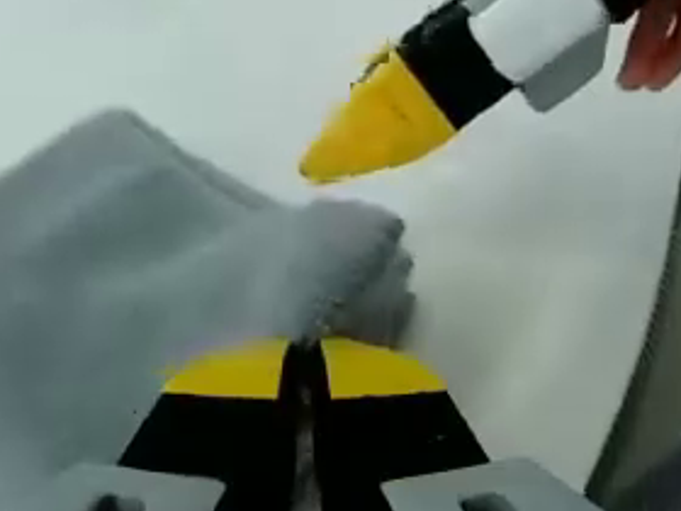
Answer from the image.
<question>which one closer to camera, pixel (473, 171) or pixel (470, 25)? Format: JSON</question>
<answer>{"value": "pixel (470, 25)"}</answer>
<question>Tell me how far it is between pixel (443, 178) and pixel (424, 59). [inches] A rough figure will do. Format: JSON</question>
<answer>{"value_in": 5}</answer>
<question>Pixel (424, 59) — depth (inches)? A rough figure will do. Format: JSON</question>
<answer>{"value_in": 5}</answer>
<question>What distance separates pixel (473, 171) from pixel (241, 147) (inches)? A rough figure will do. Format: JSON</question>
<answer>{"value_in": 5}</answer>
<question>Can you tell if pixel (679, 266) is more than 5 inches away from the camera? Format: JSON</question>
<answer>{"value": true}</answer>
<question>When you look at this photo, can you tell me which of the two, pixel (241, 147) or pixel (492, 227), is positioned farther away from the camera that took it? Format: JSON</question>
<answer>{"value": "pixel (241, 147)"}</answer>
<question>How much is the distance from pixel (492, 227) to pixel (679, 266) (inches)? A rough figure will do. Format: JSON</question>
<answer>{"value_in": 4}</answer>
